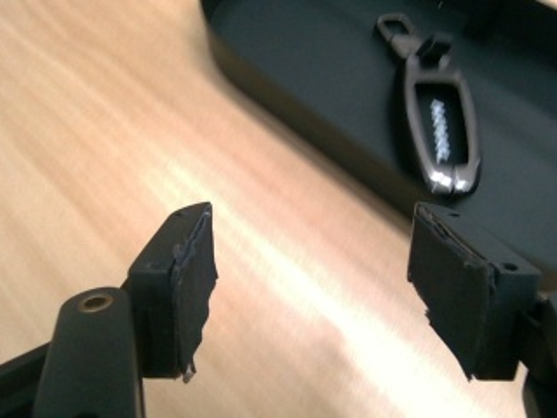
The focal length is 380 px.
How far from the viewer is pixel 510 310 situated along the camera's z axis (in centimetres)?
6.9

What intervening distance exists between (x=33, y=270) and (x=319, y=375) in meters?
0.139

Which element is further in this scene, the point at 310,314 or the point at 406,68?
the point at 406,68

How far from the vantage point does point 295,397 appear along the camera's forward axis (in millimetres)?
152

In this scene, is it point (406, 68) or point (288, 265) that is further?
point (406, 68)

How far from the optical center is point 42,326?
0.164 meters

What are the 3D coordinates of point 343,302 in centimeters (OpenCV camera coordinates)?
(2.9, 4.2, 16.9)

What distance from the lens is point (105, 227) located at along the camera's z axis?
0.186 metres

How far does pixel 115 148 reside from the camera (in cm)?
20.7

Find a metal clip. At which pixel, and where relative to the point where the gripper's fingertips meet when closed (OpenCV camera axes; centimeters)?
[434,126], offset (7.2, -5.1, 8.3)

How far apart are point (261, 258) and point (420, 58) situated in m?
0.143

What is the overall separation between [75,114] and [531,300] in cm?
23.3

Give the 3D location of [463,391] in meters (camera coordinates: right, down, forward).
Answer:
(0.076, 0.074, 0.153)

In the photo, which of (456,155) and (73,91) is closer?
(456,155)

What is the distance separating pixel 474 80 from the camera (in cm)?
22.8

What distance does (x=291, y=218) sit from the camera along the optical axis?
188mm

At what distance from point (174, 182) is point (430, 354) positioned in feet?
0.479

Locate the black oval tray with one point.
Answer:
(303,96)

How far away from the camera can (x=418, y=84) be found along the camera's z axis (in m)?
0.205
